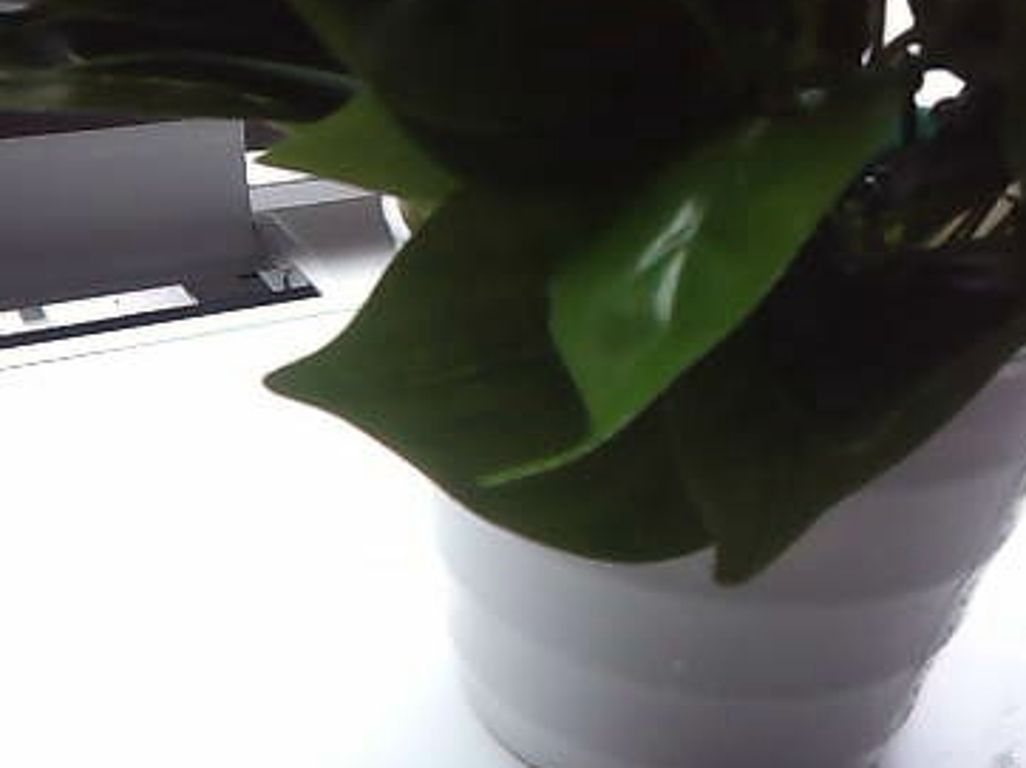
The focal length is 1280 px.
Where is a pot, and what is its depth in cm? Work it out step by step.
Location: (681, 698)
Opposite edges: (469, 691), (988, 559)
Apparent span = √((988 − 469)² + (691 − 559)²) = 536 px
Real span ≈ 12.4 cm
Distance from the camera = focal length × real span / apparent span = 1280 × 12.4 / 536 = 29.6 cm
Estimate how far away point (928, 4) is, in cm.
13.3
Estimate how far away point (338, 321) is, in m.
0.546
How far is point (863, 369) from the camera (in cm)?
14.4
